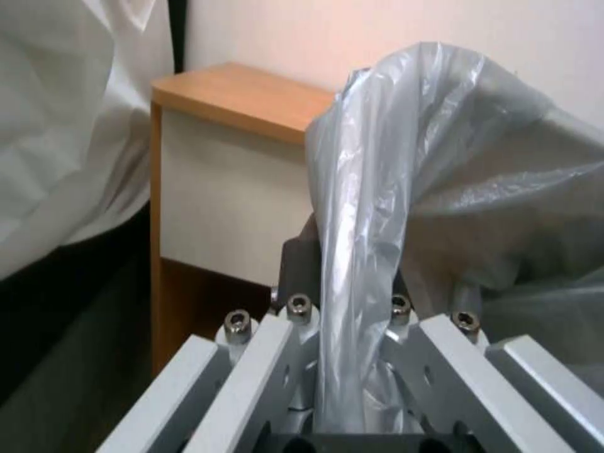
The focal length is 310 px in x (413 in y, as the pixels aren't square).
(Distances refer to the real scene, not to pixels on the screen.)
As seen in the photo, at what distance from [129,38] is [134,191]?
15.2cm

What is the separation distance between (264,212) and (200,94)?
12.1 cm

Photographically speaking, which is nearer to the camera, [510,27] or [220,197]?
[220,197]

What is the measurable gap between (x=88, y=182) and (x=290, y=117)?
0.760 feet

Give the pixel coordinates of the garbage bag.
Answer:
(441,158)

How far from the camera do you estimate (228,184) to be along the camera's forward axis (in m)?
0.355

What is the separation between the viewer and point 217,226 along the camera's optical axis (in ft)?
1.227

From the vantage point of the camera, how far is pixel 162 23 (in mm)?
511

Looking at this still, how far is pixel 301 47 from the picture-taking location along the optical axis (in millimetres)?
615

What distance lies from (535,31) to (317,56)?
1.364 feet

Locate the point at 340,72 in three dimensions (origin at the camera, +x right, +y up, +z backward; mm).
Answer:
(73, 236, -625)

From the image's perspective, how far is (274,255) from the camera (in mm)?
382

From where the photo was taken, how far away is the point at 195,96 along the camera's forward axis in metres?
0.325

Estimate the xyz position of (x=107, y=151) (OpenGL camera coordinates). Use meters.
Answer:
(-0.236, 0.069, -0.365)

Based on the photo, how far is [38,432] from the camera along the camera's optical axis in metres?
0.396

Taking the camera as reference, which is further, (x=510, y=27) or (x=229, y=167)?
(x=510, y=27)

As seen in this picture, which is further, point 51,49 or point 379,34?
point 379,34

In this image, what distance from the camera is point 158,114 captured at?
0.334 m

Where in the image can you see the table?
[245, 94]
